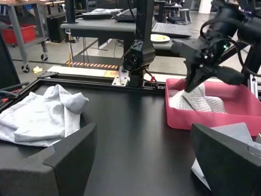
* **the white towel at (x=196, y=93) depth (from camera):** 487 mm
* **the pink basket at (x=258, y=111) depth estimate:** 475 mm
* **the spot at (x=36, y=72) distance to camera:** 2775 mm
